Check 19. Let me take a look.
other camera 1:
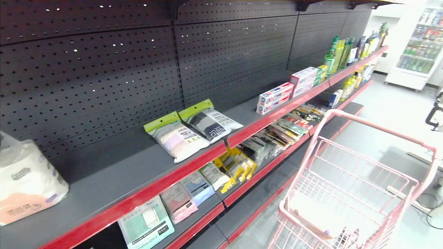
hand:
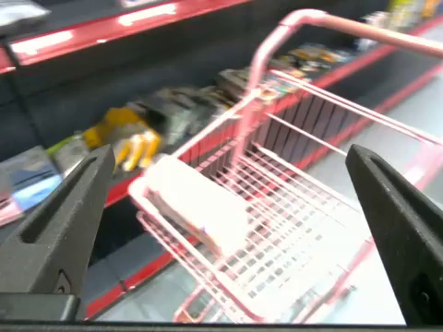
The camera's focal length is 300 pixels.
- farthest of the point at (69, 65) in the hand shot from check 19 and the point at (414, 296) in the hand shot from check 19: point at (69, 65) in the hand shot from check 19
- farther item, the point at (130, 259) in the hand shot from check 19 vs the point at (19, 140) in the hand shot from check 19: point at (130, 259) in the hand shot from check 19
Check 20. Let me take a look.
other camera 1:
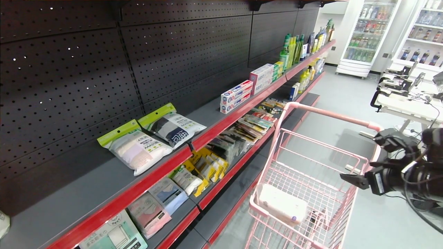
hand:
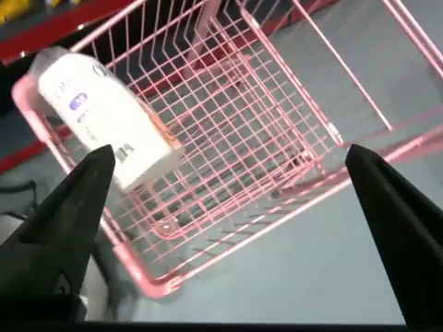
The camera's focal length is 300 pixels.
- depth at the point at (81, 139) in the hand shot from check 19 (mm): 878
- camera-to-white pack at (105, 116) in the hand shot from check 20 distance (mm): 344
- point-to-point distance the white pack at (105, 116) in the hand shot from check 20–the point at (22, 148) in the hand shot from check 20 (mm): 772
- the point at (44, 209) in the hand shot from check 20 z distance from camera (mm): 88
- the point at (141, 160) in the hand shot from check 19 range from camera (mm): 853
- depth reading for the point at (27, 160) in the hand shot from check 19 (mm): 807
